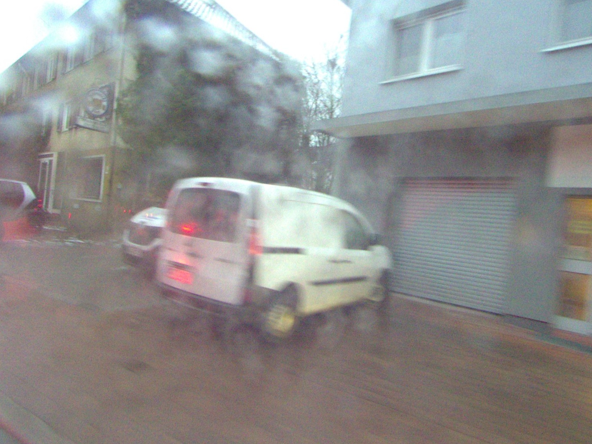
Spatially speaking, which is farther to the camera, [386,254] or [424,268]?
[424,268]

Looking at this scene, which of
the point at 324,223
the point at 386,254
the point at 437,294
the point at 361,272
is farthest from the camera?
the point at 437,294

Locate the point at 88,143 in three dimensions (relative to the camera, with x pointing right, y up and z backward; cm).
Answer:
(-781, 283, -1480)

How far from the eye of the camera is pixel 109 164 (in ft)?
43.2

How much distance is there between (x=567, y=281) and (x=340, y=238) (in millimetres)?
3705

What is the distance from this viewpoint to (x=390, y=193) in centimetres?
813

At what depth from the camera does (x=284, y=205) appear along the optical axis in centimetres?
448

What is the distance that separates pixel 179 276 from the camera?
4624 mm

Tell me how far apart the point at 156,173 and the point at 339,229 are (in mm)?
10147

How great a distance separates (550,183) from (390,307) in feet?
10.2

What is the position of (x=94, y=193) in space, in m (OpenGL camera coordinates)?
(-7.85, 1.07, -15.30)

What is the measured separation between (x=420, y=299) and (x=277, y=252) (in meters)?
4.48

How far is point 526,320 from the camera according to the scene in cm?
624

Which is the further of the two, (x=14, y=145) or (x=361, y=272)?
(x=14, y=145)

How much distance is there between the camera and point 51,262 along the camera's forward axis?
313 inches

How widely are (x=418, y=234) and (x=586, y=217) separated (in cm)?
275

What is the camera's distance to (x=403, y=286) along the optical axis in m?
8.10

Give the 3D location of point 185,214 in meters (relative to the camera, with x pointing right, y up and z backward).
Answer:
(-1.37, 0.08, -4.88)

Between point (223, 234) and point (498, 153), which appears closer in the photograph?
point (223, 234)

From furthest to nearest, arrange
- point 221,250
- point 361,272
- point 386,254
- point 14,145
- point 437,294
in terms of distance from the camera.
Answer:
1. point 14,145
2. point 437,294
3. point 386,254
4. point 361,272
5. point 221,250

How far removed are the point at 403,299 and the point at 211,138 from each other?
10.6 meters

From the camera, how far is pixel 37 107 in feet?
56.8

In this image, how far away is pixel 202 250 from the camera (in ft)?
14.5
